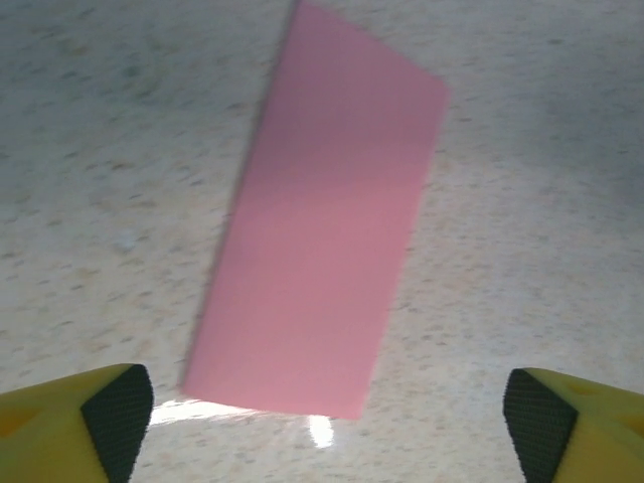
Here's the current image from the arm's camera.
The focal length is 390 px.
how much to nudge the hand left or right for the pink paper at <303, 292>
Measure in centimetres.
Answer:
Around 1.2 centimetres to the left.
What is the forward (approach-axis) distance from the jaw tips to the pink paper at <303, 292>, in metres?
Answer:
Close to 0.097 metres.
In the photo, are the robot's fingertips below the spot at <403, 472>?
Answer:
No.
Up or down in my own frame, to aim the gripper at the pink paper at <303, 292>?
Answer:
Move the gripper down.
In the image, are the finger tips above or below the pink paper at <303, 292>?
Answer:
In the image, the finger tips are below the pink paper at <303, 292>.
